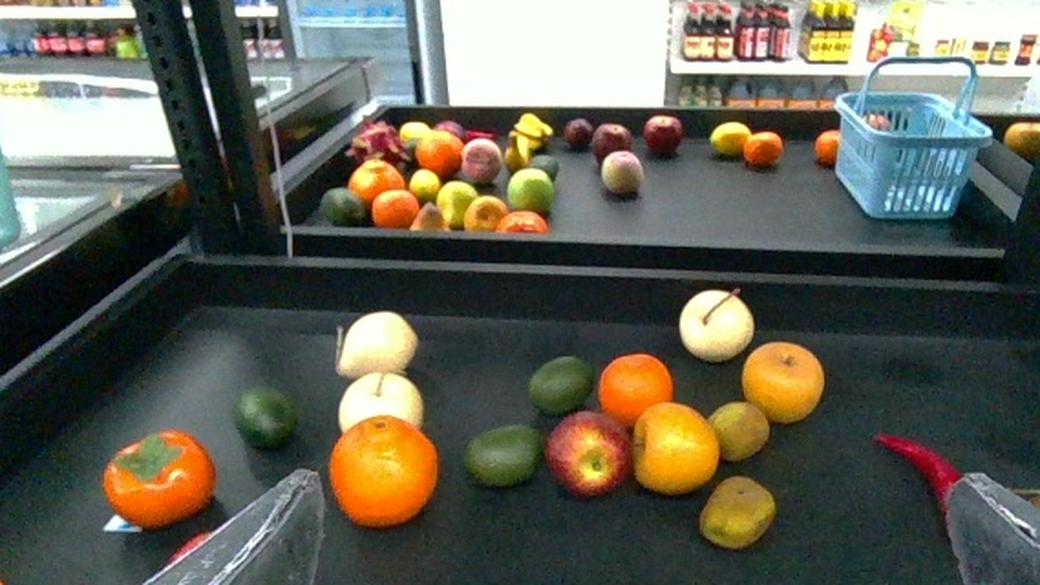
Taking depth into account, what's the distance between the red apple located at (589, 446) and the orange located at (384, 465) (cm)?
About 18.1 centimetres apart.
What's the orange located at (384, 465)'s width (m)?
I'd estimate 0.093 metres.
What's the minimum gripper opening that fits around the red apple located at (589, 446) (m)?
0.079 metres or so.
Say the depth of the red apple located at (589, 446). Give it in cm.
That's 66.2 centimetres.
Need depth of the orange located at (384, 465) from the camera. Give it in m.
About 0.621 metres from the camera.
